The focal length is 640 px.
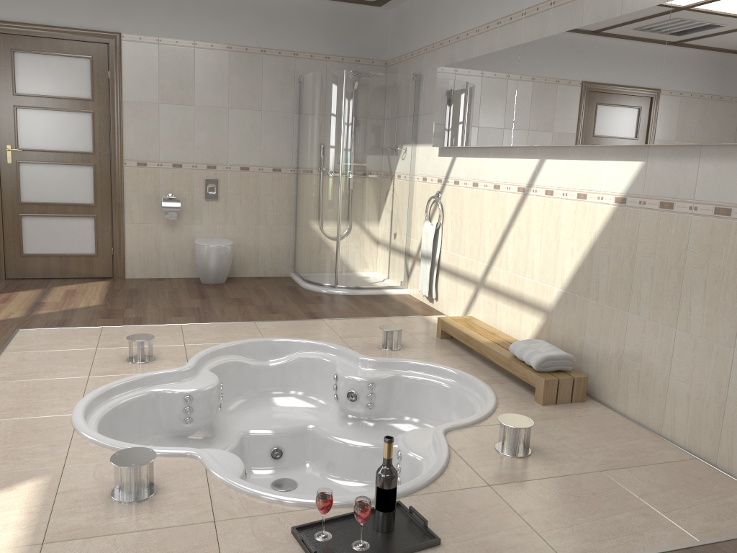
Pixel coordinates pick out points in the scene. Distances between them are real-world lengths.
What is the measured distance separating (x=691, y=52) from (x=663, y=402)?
151cm

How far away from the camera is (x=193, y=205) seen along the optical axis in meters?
5.90

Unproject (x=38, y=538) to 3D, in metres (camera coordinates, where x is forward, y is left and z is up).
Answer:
(1.92, 0.99, -0.79)

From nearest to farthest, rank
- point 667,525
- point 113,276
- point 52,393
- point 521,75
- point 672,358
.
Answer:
1. point 667,525
2. point 672,358
3. point 52,393
4. point 521,75
5. point 113,276

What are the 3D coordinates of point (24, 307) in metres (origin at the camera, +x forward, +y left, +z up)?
(4.63, 2.49, -0.22)

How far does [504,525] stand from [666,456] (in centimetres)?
100

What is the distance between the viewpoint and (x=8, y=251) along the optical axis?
5501 millimetres

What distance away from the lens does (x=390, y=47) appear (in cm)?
615

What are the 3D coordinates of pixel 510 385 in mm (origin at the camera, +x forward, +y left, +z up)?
(3482, -776, -595)

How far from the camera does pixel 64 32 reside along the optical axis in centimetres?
531

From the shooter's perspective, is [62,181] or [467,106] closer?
[467,106]

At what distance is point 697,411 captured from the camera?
8.90 feet

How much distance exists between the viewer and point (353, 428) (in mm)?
3737

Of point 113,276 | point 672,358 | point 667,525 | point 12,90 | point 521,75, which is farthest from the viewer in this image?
point 113,276

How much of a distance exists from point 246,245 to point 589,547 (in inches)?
183

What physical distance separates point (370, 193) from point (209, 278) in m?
1.62

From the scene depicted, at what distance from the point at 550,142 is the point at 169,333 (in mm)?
2628

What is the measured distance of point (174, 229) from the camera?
19.3 ft

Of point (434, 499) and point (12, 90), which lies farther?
point (12, 90)

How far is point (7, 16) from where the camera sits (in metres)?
5.17

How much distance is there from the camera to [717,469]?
8.53ft

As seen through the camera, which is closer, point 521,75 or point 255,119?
point 521,75

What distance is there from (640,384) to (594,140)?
122 cm
